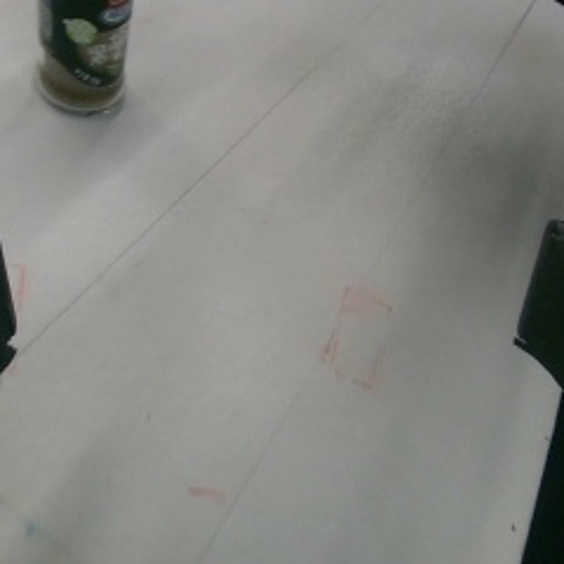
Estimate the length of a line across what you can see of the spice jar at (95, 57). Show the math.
Physical span ≈ 3.4 cm
Edge pixels: (43, 57), (125, 57)
Span in pixels = 125 - 43 = 82 px
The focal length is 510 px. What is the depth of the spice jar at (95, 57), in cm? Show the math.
Distance from the camera = focal length * physical span / span in pixels = 510 * 3.4 / 82 = 21.1 cm
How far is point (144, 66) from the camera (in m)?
0.266
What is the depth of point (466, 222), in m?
0.283
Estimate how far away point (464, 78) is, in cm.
35.1
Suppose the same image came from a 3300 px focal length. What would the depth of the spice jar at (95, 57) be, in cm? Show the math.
Distance from the camera = focal length * physical span / span in pixels = 3300 * 3.4 / 82 = 136.8 cm
